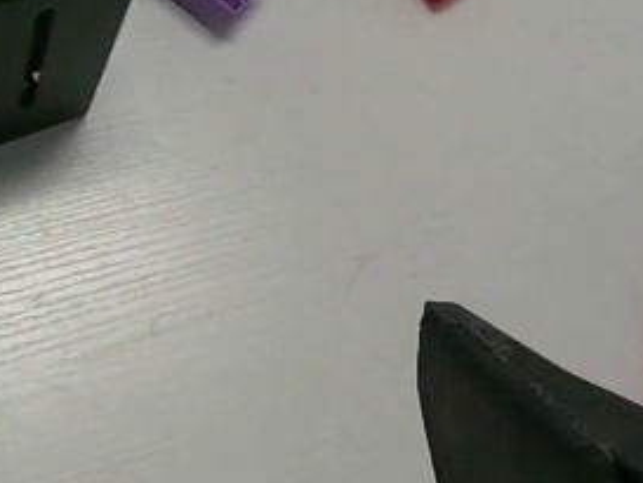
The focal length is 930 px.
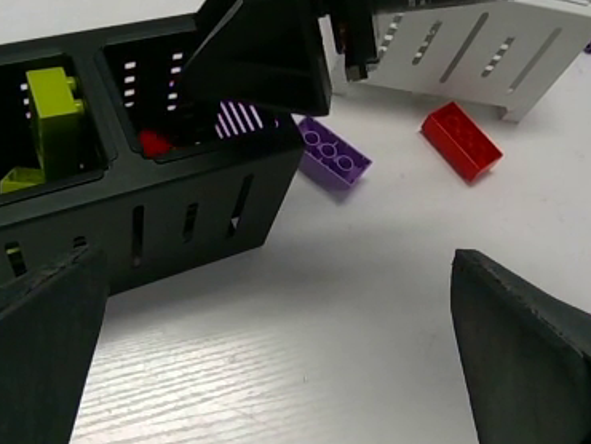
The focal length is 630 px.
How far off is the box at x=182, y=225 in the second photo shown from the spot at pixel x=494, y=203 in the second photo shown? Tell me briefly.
Just about 0.280 metres.

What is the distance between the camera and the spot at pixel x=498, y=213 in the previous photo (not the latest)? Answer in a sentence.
Its depth is about 0.459 metres.

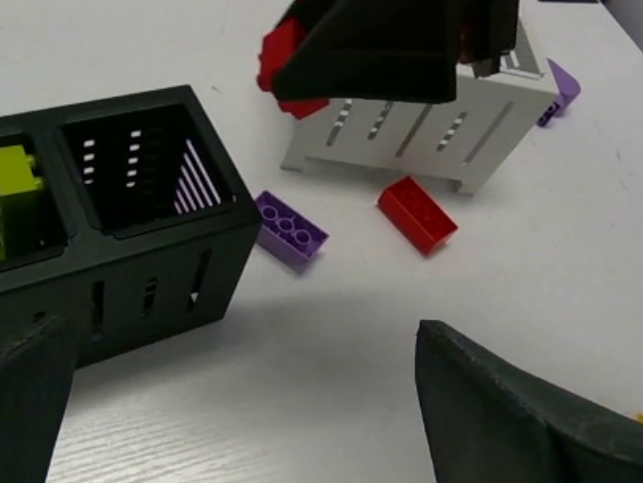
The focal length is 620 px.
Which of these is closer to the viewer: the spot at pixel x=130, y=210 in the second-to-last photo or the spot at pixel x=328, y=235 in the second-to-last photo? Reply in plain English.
Looks like the spot at pixel x=130, y=210 in the second-to-last photo.

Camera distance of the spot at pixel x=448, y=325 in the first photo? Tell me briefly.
Depth: 0.135 metres.

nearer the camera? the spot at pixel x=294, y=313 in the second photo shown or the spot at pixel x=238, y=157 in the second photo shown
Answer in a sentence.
The nearer one is the spot at pixel x=238, y=157 in the second photo shown.

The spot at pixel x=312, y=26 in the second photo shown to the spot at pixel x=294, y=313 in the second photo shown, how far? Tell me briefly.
Approximately 0.230 metres.

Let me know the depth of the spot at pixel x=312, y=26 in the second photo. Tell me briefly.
Somewhere near 0.255 metres.

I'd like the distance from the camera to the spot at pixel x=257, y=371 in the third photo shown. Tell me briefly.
0.434 metres from the camera.

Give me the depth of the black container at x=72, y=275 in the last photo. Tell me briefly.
0.293 metres from the camera.

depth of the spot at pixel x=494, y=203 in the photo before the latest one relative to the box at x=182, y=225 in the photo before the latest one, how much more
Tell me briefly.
0.158 metres, approximately.

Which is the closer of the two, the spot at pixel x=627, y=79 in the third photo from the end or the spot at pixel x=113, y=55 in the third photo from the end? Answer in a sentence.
That would be the spot at pixel x=113, y=55 in the third photo from the end.

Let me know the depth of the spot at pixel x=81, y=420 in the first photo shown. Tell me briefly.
Around 0.359 metres.

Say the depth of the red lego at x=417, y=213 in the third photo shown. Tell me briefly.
0.540 metres from the camera.

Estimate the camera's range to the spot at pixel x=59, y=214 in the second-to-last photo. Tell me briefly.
Looks like 0.293 metres.

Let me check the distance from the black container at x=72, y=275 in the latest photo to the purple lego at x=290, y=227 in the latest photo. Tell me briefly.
Just about 0.219 metres.

